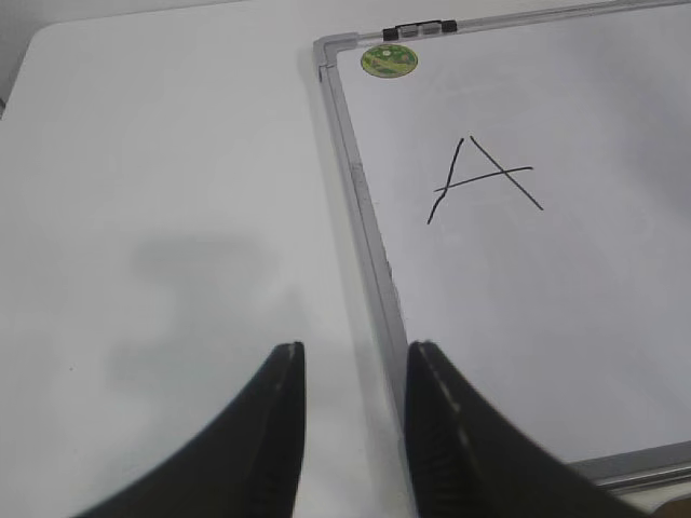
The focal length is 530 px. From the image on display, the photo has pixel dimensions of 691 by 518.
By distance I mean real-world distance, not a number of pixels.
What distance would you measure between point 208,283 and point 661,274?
1.093ft

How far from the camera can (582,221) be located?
422 millimetres

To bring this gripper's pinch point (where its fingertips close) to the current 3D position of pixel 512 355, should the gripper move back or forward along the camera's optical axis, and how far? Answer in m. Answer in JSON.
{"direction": "forward", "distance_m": 0.234}

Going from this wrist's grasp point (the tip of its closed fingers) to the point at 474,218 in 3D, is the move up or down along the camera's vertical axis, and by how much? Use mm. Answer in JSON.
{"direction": "up", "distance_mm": 54}

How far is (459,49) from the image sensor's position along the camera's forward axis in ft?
1.873

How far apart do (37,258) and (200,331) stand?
15.5 cm

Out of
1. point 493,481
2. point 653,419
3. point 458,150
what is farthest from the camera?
point 458,150

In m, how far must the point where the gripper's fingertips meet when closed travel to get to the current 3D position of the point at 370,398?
0.233

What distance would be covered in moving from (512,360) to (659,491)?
0.344ft

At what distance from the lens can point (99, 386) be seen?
35.3 centimetres

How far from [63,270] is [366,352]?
24.3 centimetres

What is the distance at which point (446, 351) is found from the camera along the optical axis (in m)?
0.358

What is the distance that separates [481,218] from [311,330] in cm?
16.4

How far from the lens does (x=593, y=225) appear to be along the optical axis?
1.376 ft

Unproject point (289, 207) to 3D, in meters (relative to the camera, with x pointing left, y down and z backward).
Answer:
(0.047, -0.028, -0.447)

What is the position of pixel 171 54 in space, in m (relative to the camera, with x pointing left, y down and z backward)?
(0.193, -0.207, -0.592)

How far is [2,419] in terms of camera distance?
0.341m

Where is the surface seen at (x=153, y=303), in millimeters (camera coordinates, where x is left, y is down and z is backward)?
(141, 46, -392)

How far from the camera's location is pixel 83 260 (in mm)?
418

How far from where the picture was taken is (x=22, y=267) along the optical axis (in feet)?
1.365

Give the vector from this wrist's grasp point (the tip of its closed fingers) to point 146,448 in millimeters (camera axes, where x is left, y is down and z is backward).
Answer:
(125, 91, -208)

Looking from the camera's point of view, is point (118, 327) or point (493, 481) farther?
point (118, 327)

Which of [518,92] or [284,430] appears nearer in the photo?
[284,430]

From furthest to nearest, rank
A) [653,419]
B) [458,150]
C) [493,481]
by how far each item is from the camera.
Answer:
1. [458,150]
2. [653,419]
3. [493,481]

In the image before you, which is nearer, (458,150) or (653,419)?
(653,419)

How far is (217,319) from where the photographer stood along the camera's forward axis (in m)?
0.382

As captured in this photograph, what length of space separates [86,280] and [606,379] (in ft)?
1.224
